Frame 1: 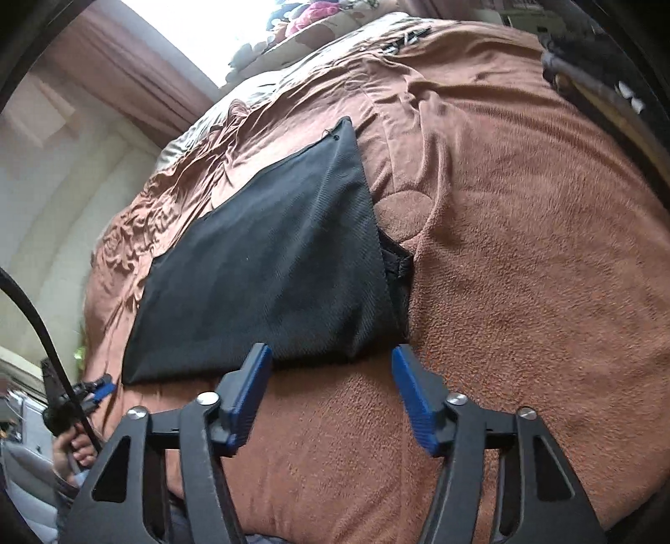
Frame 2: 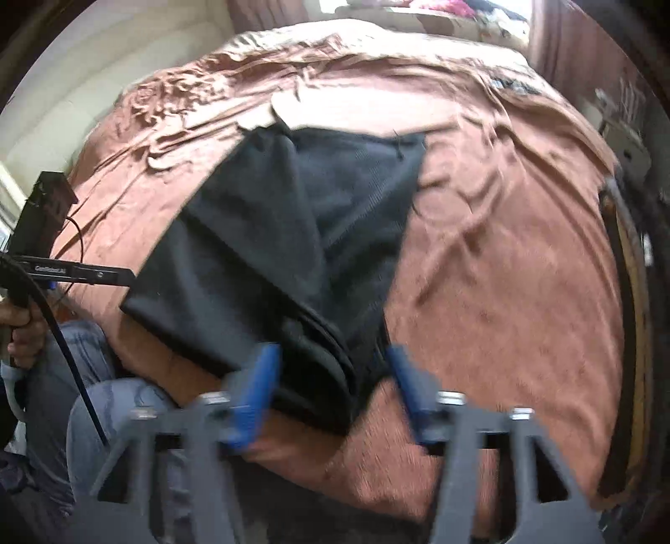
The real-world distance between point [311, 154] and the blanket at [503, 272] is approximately 25.0 cm.
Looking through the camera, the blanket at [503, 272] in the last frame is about 19.6 cm away.
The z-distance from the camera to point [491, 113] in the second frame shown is 36.5 cm.
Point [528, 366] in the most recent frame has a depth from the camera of 15.2 cm.
